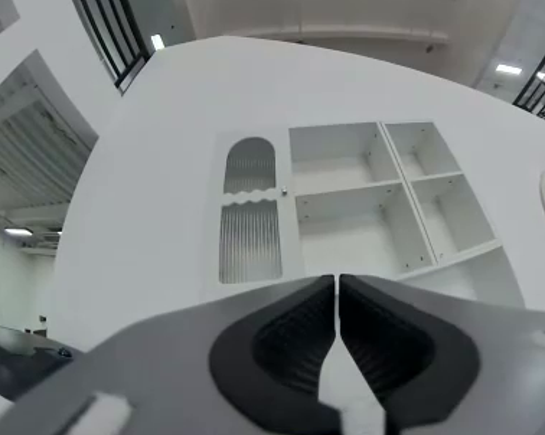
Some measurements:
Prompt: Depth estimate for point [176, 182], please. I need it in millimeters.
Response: ~1123 mm.

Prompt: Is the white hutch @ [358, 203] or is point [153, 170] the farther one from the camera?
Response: Point [153, 170].

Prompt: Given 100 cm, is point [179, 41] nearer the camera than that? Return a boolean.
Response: False

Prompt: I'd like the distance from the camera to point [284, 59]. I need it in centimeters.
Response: ~151.6 cm.

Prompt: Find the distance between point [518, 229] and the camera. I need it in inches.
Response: ~26.5 in.

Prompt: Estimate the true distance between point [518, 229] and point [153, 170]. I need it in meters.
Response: ~1.975 m.

